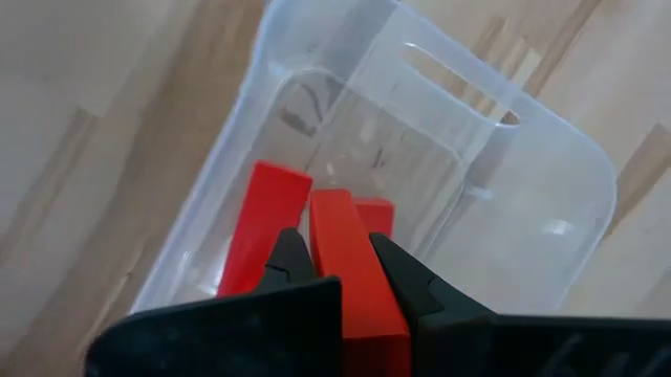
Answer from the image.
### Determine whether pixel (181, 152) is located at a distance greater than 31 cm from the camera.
Nope.

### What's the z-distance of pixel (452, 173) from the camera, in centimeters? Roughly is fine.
20 cm.

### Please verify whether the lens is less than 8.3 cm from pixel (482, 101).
Nope.

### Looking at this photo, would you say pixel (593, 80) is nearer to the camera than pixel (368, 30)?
Nope.

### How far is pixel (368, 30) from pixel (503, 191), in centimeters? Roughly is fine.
12 cm.

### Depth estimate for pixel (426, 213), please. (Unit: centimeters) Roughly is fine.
20 cm.

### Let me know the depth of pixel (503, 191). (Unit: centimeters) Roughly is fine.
20 cm.

